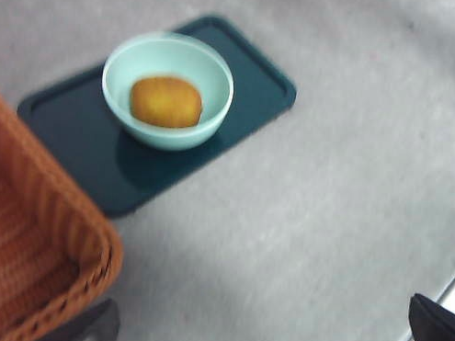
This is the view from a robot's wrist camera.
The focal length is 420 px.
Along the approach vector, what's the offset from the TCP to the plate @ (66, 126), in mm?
316 mm
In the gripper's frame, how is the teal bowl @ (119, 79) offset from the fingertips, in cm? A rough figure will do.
Left 15 cm, then up 5 cm, then forward 33 cm
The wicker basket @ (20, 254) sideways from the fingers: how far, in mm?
Left 206 mm
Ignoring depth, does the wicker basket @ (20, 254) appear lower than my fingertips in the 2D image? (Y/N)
N
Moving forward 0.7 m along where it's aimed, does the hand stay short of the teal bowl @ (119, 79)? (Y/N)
N
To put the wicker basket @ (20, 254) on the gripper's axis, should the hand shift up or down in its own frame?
Down
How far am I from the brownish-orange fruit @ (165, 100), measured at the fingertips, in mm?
321 mm
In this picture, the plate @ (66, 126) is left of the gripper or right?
Left
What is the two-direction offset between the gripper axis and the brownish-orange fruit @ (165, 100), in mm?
Left 97 mm, then up 28 mm
